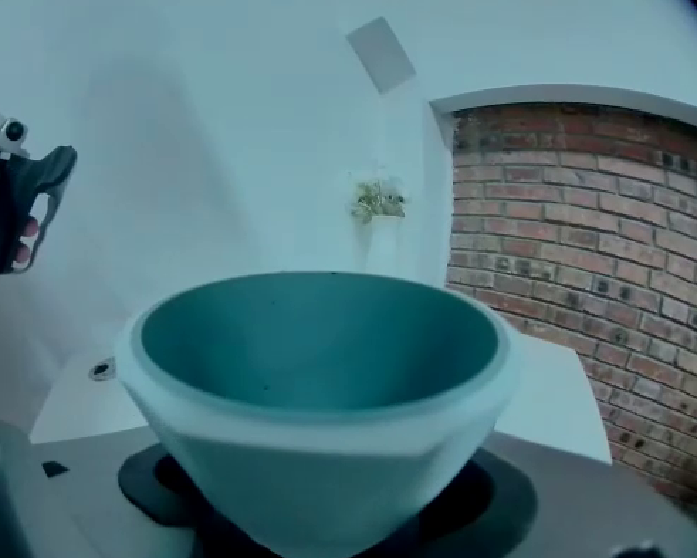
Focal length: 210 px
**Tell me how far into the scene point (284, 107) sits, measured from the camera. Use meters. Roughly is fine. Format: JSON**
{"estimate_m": 0.42}

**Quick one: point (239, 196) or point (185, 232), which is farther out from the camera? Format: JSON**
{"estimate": "point (239, 196)"}

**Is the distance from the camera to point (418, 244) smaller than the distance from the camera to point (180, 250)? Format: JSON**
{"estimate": false}

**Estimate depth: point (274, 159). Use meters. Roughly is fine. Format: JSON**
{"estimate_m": 0.43}

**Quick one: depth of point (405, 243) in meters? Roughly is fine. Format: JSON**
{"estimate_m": 0.57}

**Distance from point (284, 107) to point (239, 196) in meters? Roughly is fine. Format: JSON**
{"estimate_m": 0.25}

